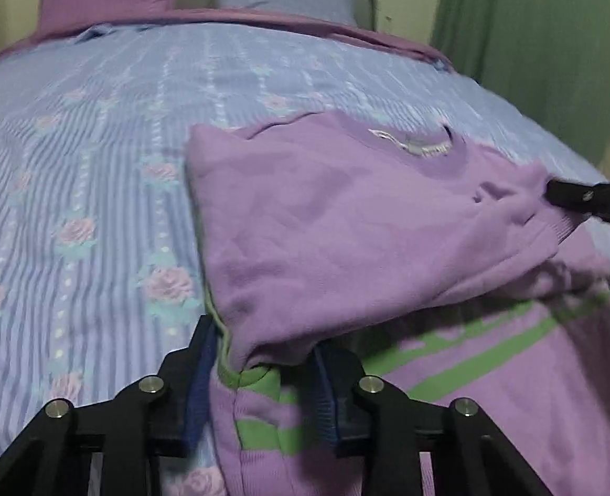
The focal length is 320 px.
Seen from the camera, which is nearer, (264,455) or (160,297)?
(264,455)

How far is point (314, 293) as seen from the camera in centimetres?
11.4

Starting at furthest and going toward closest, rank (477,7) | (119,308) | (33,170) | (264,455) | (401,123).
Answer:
(477,7) > (401,123) > (33,170) > (119,308) > (264,455)

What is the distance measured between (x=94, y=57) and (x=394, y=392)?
1.925 ft

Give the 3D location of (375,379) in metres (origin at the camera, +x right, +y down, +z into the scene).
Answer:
(0.020, 0.036, 0.083)

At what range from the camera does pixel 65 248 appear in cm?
13.0

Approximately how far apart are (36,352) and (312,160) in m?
0.18

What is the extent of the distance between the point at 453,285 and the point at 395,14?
7.725 feet

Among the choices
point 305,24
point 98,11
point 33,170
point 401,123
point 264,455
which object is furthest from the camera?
point 98,11

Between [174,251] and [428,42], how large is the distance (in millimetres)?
2513

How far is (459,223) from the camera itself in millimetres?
150

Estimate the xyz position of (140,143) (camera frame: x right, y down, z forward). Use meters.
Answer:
(-0.112, -0.073, 0.195)

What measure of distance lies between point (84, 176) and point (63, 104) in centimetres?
15.4

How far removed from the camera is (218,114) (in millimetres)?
237

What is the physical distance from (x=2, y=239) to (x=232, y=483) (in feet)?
0.54

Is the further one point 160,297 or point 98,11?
point 98,11

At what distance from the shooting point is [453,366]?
0.12 m

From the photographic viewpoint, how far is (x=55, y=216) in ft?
0.46

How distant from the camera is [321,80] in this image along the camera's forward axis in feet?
1.09

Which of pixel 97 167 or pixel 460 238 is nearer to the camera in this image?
pixel 460 238

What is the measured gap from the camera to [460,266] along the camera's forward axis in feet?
0.43

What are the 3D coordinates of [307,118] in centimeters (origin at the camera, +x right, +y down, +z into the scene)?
(0.4, -10.3, 24.4)

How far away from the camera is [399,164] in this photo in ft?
0.78
